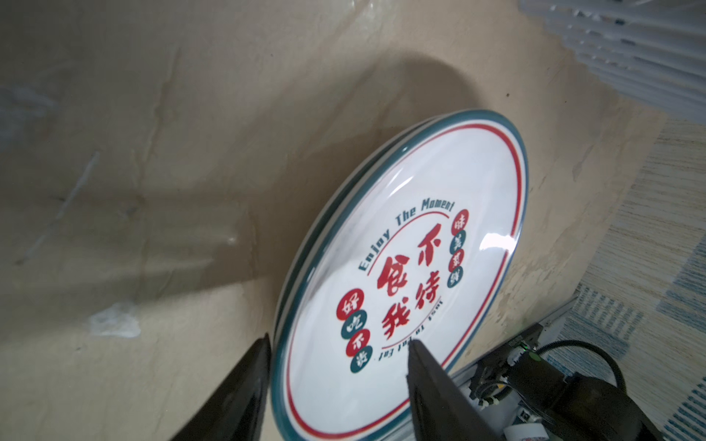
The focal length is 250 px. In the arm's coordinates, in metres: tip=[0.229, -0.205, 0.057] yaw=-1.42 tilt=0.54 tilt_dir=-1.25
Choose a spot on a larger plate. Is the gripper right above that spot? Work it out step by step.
Larger plate: at (398, 274)
Where the gripper would land: (309, 313)
Gap right in the picture: about 0.064 m
Gap up in the picture: about -0.007 m, ignoring height (the point only appears above the landing spot because of the viewpoint)
Picture right, in the arm's axes = (cos(yaw), sin(yaw)) = (cos(-1.42), sin(-1.42)) = (0.150, -0.989)
Picture up, in the arm's axes = (-sin(yaw), cos(yaw)) = (0.989, 0.150)
Move = gap right * picture right + gap up * picture up = 0.064 * (0.150, -0.989) + (-0.007) * (0.989, 0.150) = (0.003, -0.064) m
Goal = tip + move = (0.229, -0.205) + (0.003, -0.064) = (0.232, -0.269) m
Length of the move = sqrt(0.003^2 + (-0.064)^2) = 0.064 m
Lined up (within 0.02 m)? 0.064 >= 0.02, so no
